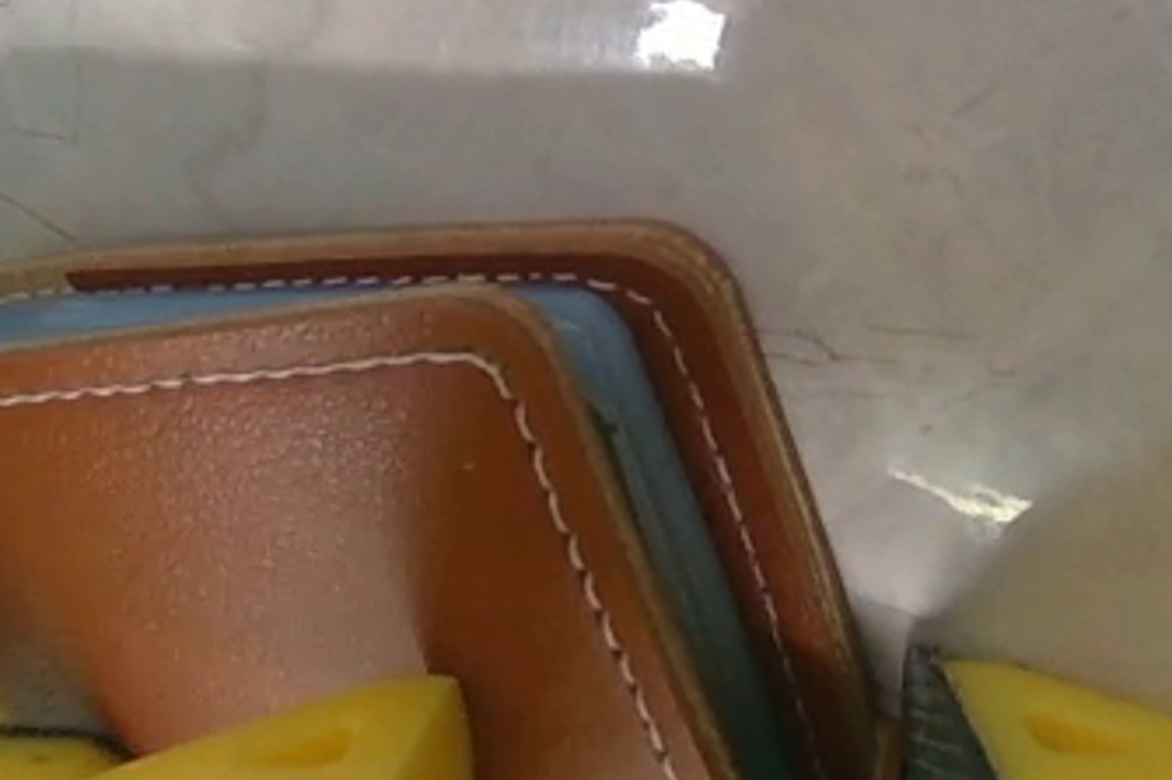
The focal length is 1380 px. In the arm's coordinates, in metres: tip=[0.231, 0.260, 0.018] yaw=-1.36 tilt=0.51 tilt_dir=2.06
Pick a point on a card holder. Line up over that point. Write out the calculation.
Card holder: pixel (369, 533)
Going straight down, the gripper lands at: (687, 736)
Error right in the picture: about -0.018 m
Error up in the picture: about 0.018 m
Picture right, in the arm's axes = (cos(yaw), sin(yaw)) = (cos(-1.36), sin(-1.36)) = (0.209, -0.978)
Picture up, in the arm's axes = (-sin(yaw), cos(yaw)) = (0.978, 0.209)
Move = error right * picture right + error up * picture up = -0.018 * (0.209, -0.978) + 0.018 * (0.978, 0.209) = (0.014, 0.021) m
New position = tip + move = (0.231, 0.260) + (0.014, 0.021) = (0.245, 0.281) m
Distance to move = sqrt(0.014^2 + 0.021^2) = 0.025 m
Lined up to begin with (within 0.02 m)? 0.025 >= 0.02, so no
